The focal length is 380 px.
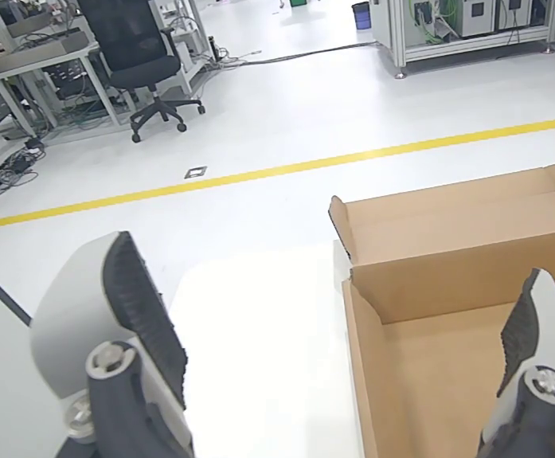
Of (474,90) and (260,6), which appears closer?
(474,90)

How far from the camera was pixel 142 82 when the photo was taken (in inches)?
115.31

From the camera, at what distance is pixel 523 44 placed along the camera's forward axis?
2.860 meters

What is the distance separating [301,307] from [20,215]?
265.0 centimetres

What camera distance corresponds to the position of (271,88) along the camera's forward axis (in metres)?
3.314

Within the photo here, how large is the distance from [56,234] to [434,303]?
2.288m

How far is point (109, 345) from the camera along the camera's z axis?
0.084 metres

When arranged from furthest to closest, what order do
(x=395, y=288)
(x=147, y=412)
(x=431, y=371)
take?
(x=395, y=288), (x=431, y=371), (x=147, y=412)

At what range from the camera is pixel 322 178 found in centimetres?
200.1

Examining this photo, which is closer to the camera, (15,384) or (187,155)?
(15,384)

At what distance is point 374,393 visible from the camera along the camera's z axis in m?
0.244

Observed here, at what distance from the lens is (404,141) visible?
6.926 ft

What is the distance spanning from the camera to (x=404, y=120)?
230.0 cm

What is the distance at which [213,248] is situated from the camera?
1767mm

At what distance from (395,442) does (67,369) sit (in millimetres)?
219

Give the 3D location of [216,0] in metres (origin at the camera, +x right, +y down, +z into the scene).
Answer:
(-0.934, -3.506, 6.104)

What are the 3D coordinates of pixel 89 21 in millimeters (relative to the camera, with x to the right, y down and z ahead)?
(-1329, -1467, 2891)

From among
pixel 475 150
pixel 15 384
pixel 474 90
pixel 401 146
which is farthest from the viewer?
pixel 474 90

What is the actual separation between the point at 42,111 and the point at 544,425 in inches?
170.30

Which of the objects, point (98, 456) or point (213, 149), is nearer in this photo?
point (98, 456)

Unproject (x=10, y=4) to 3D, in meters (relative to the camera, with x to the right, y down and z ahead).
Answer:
(-2.398, -2.017, 3.666)
